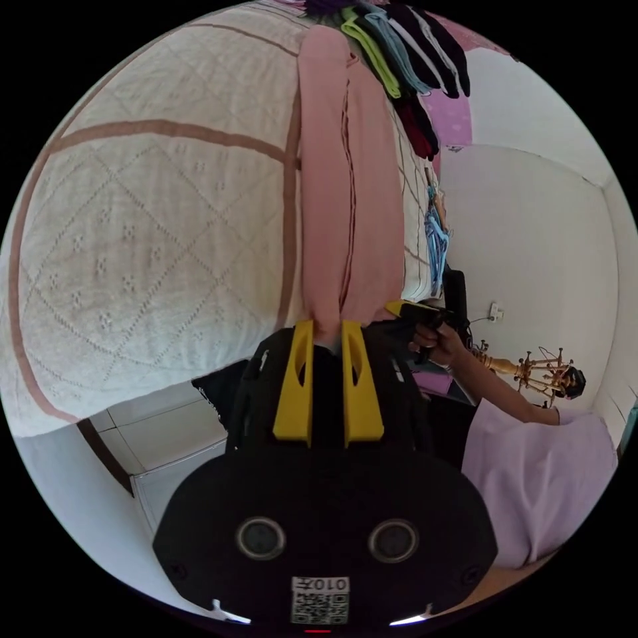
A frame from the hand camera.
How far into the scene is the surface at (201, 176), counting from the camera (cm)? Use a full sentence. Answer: Relative to the camera, the surface at (201, 176) sits at a depth of 7.4 centimetres.
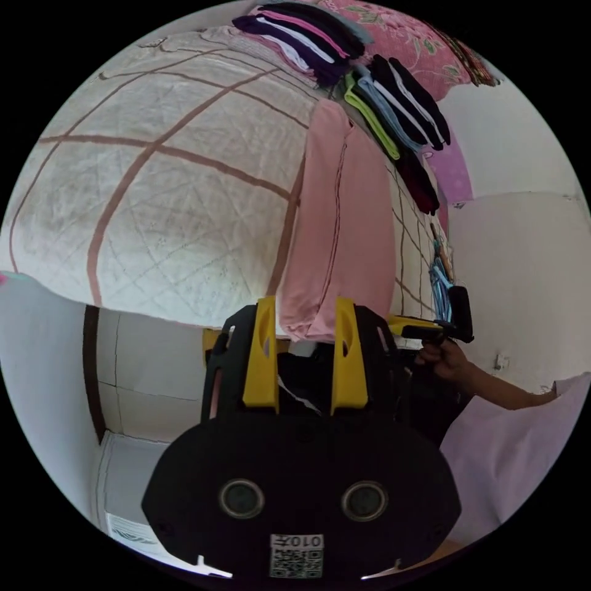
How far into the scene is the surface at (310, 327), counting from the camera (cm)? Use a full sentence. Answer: Relative to the camera, the surface at (310, 327) sits at a depth of 23.6 centimetres.
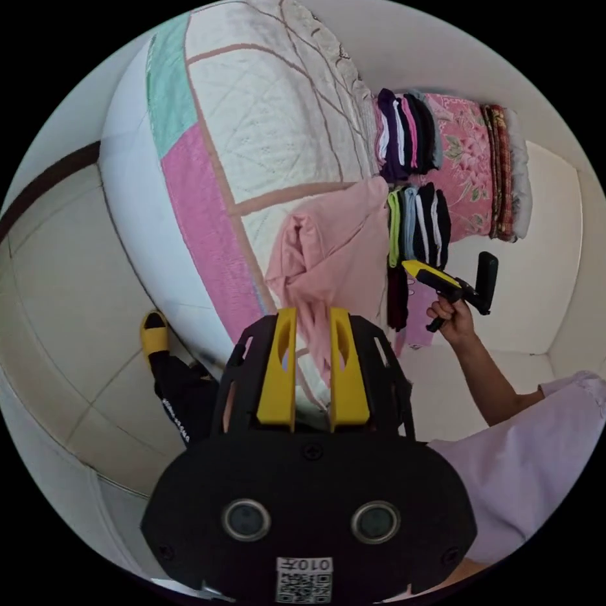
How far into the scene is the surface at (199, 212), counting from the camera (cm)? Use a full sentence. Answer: Relative to the camera, the surface at (199, 212) sits at a depth of 21.0 centimetres.
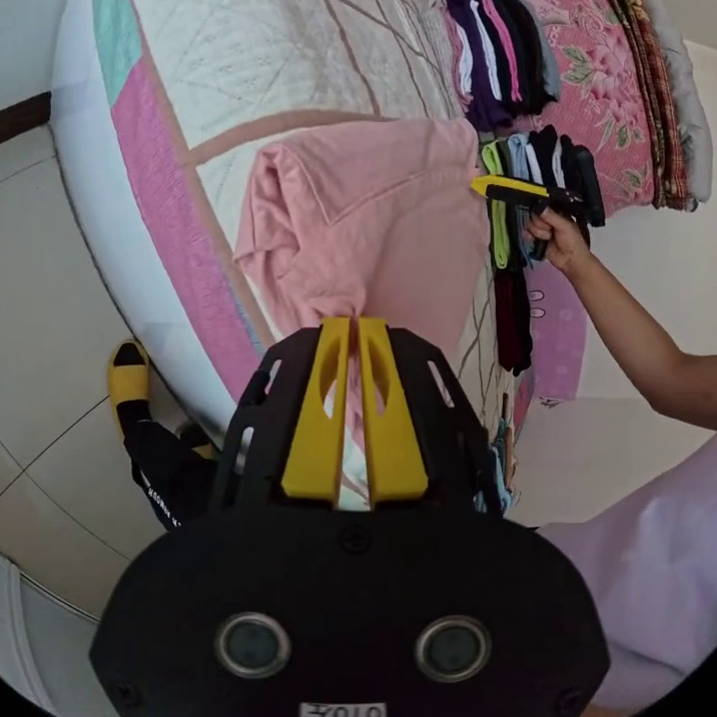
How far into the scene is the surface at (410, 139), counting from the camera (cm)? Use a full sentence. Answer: Relative to the camera, the surface at (410, 139) sits at a depth of 24.7 centimetres.
